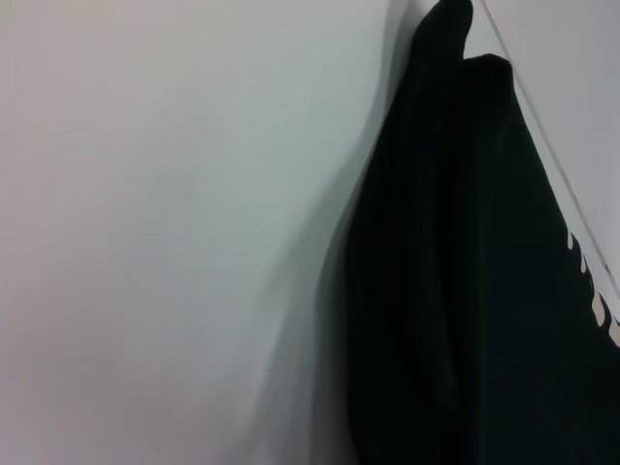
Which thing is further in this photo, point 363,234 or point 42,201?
point 363,234

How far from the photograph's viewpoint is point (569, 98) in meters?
0.47

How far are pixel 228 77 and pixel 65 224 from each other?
0.228 ft

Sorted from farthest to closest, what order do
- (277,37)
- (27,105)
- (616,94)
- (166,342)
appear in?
(616,94) > (277,37) > (166,342) > (27,105)

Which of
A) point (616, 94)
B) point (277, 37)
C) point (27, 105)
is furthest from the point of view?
point (616, 94)

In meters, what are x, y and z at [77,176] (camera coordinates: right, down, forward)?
(-0.051, -0.014, 0.136)

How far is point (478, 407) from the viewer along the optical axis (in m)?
0.19

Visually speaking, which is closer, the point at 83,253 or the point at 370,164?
the point at 83,253

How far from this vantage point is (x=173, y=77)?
0.525 ft

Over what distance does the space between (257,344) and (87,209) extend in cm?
6.6

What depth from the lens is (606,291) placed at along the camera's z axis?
1.740ft

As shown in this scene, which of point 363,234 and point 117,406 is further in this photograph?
point 363,234

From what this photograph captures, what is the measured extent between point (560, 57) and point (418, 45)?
9.93 inches

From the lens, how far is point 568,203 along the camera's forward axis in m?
0.45

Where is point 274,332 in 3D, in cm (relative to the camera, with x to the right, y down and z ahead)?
(-0.9, 3.0, 18.3)

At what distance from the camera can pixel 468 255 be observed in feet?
0.69

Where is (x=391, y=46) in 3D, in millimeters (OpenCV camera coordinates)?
(38, -82, 256)

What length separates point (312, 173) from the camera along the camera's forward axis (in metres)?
0.20

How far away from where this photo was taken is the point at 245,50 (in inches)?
7.21

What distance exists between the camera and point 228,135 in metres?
0.17

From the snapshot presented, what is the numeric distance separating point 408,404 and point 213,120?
0.11 meters

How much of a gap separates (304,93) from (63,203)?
10.0 cm

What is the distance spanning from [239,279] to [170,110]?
5.2cm
